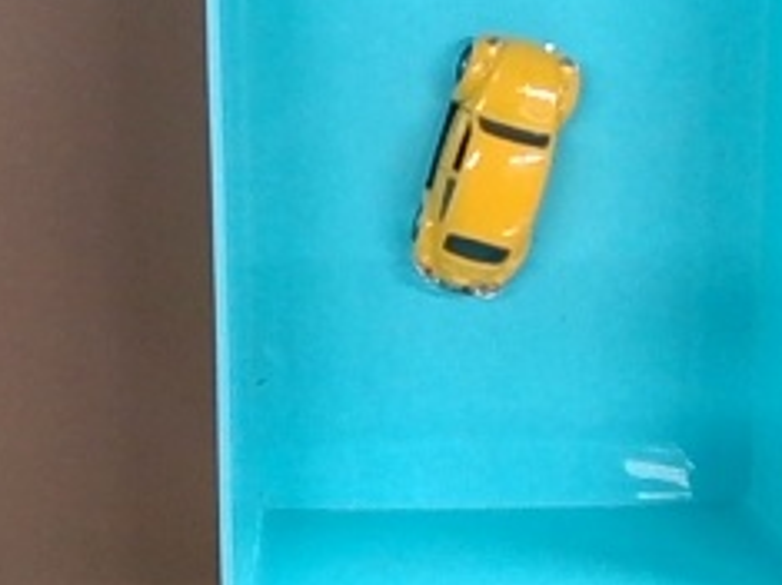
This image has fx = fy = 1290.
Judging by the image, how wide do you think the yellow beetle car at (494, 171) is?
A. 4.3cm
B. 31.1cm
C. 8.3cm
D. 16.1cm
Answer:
A. 4.3cm
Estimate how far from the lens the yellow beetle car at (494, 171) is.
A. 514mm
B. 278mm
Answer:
A. 514mm
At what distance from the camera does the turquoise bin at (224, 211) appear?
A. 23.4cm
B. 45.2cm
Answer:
B. 45.2cm
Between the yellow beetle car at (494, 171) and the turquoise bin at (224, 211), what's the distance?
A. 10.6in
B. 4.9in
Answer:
B. 4.9in
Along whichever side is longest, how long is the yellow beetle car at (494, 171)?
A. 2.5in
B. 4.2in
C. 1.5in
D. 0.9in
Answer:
B. 4.2in
